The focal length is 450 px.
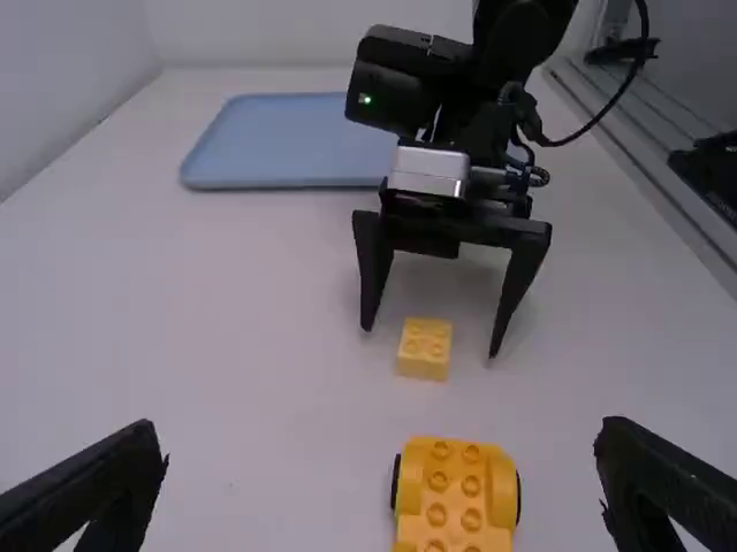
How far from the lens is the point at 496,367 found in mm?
301

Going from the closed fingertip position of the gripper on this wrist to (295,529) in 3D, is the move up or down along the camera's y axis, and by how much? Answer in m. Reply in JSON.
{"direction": "down", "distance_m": 0.090}

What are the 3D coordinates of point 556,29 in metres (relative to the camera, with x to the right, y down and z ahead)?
(0.110, -0.155, 0.274)

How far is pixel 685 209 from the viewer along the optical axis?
41.3 cm

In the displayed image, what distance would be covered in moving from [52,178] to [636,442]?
616 millimetres

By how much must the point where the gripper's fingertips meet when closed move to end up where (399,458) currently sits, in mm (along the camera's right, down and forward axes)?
(10, 58, 137)

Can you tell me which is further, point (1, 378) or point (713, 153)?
point (713, 153)

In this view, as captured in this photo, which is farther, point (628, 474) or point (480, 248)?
point (480, 248)

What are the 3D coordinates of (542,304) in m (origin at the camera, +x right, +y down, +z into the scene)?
(0.127, 0.018, 0.347)

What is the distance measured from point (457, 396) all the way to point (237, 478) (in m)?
0.138

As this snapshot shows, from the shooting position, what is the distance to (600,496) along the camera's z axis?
23.5 cm

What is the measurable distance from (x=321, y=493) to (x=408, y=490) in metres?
0.054

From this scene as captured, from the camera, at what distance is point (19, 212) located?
1.491ft

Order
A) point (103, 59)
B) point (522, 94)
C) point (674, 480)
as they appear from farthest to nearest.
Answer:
point (103, 59) → point (522, 94) → point (674, 480)

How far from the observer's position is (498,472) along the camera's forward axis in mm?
212

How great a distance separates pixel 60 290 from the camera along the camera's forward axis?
36.2cm

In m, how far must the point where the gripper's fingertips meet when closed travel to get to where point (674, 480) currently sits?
0.052

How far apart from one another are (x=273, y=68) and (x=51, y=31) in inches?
13.72

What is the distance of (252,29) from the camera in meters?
0.788

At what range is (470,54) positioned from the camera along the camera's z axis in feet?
1.012

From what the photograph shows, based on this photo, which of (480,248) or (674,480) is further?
(480,248)

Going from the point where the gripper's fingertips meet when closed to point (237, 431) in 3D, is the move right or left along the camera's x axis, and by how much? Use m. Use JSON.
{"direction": "left", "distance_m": 0.084}

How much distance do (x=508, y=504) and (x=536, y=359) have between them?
0.122m

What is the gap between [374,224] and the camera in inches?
11.54

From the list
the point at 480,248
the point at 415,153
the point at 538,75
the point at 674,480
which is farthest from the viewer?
the point at 538,75

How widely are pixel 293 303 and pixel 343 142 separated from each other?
0.940 ft

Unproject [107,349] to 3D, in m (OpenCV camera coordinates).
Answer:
(-0.191, 0.048, 0.315)
